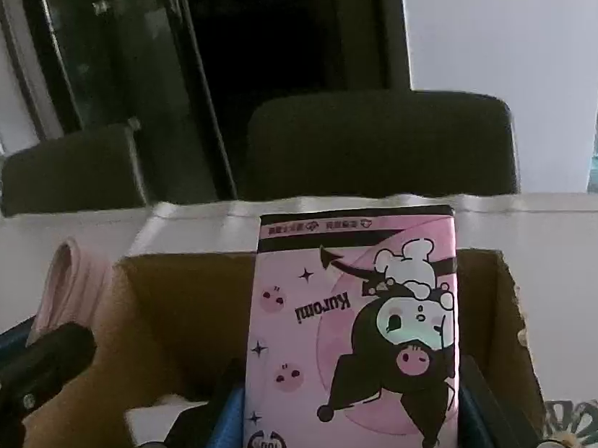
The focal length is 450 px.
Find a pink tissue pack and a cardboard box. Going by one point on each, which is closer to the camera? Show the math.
Pink tissue pack: pixel (352, 344), depth ≈ 10.1 cm
Cardboard box: pixel (172, 314), depth ≈ 27.6 cm
Depths: 10.1 < 27.6
Closer: pink tissue pack
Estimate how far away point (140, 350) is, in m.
0.273
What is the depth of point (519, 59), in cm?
115.3
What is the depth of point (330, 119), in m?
0.569
